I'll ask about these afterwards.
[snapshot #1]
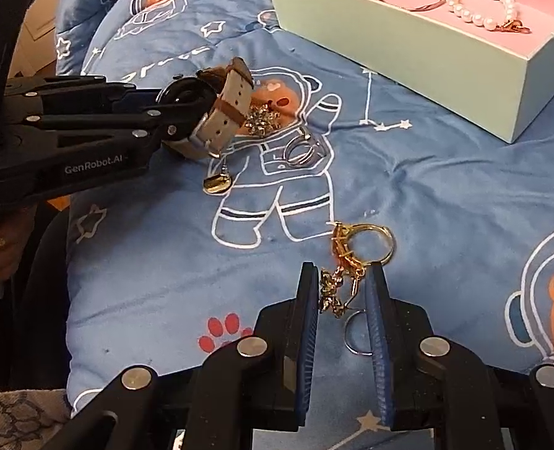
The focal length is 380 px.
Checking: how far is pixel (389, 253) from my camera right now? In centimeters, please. Around 14.4 cm
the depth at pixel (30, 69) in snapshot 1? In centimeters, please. Around 196.9 cm
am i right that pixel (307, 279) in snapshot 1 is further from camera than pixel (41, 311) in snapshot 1 No
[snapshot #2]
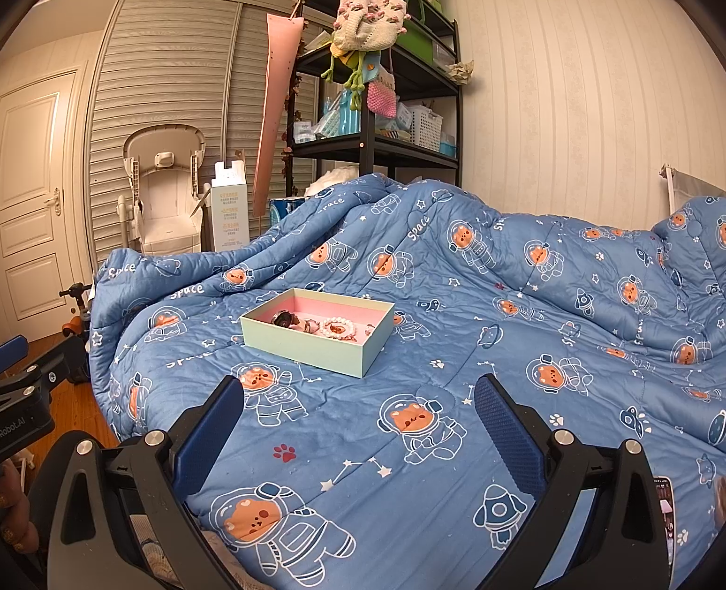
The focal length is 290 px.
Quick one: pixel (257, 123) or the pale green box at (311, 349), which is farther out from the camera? Pixel (257, 123)
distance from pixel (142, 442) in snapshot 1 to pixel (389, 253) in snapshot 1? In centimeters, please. Around 11.4 cm
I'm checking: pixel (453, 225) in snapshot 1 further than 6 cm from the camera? Yes
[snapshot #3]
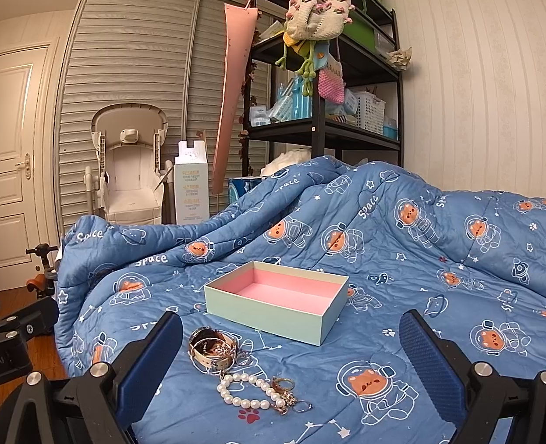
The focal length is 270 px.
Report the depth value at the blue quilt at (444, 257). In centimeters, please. Around 55.2 cm
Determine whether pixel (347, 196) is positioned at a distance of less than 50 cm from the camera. No
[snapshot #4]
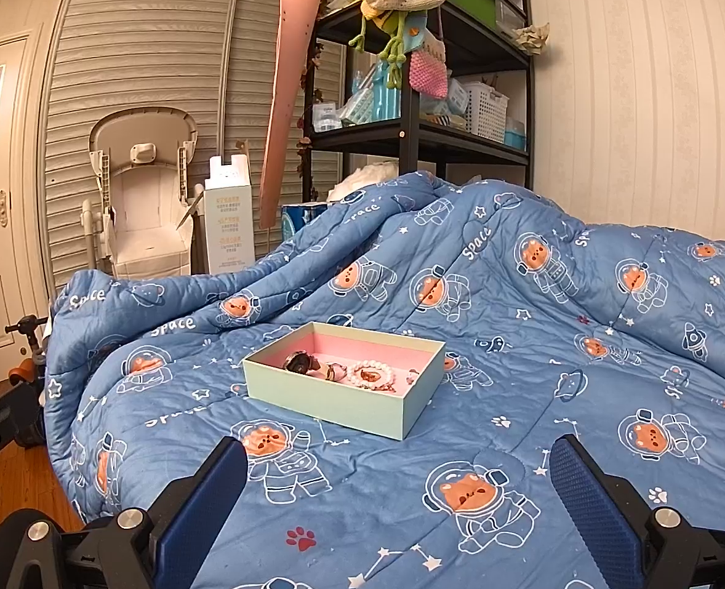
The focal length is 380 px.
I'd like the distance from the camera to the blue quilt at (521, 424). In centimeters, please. Around 35.8 cm
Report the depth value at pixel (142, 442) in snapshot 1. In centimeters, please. Around 5.8 cm
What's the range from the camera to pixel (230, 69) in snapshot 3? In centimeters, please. Around 102.8 cm
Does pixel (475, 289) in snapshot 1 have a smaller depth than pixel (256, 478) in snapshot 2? Yes
